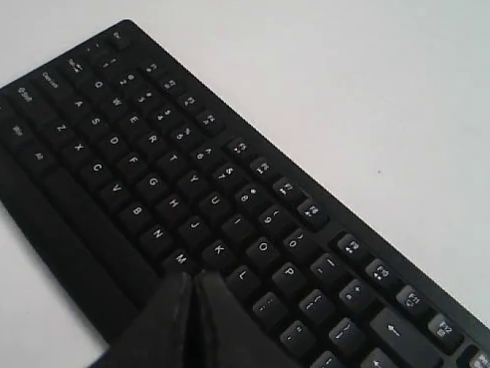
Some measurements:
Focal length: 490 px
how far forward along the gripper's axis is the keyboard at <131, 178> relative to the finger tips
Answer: 16.7 cm
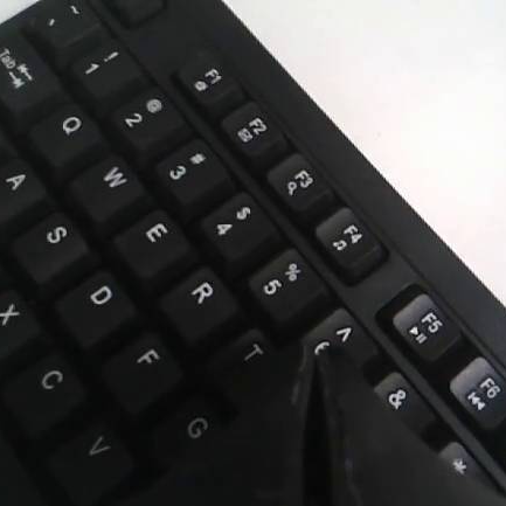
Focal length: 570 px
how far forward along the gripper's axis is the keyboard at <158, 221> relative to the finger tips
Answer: 3.4 cm
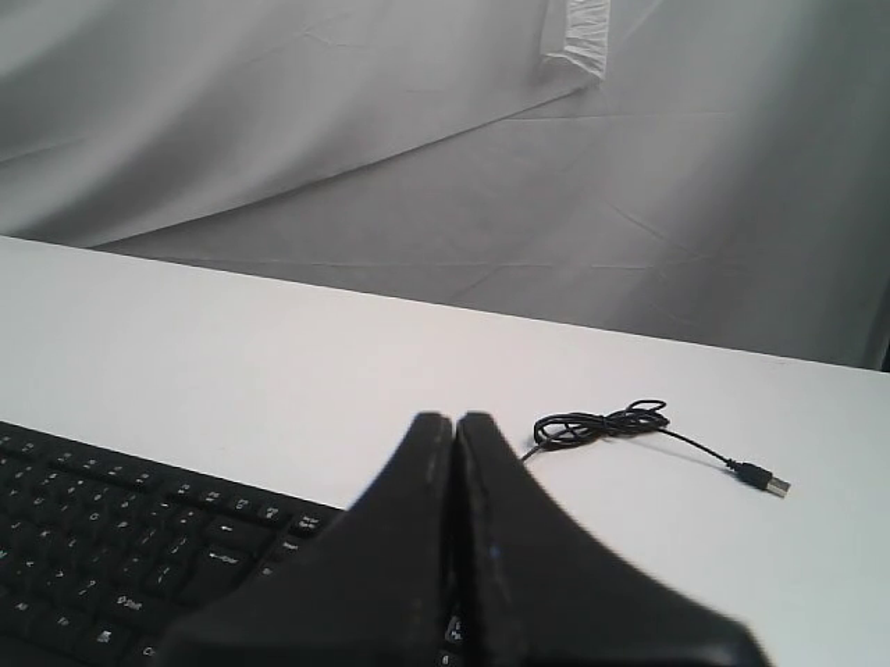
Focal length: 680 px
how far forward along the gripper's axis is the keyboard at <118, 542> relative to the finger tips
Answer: 20.0 cm
